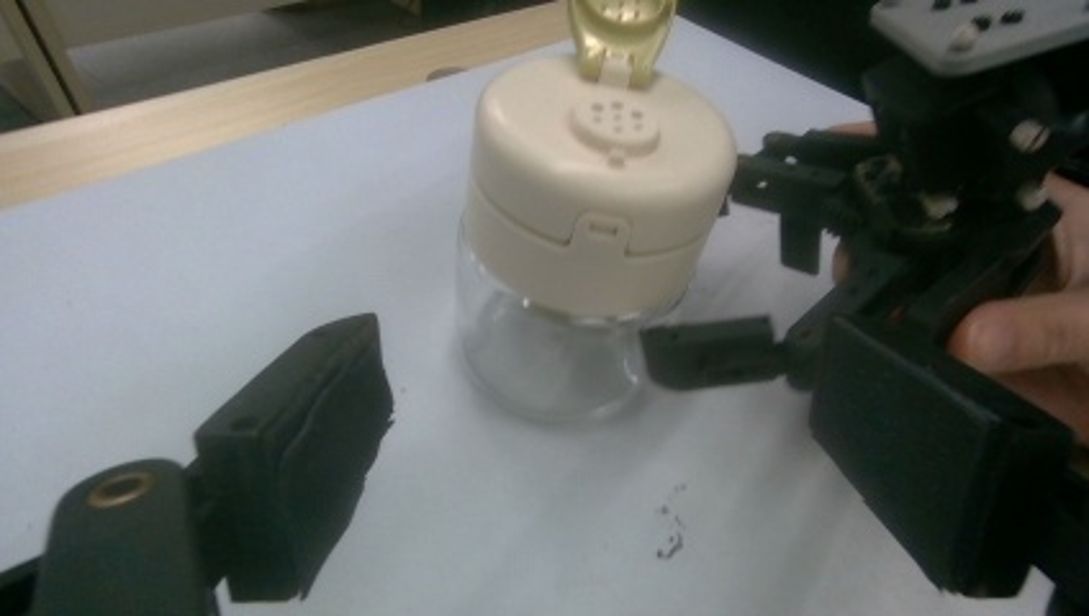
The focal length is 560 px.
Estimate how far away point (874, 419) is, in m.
0.080
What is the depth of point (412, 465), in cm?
20.2
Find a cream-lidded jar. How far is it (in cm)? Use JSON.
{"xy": [602, 152], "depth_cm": 14.4}
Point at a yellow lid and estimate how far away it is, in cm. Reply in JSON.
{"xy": [617, 26], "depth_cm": 15.9}
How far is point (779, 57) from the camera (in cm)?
53.9
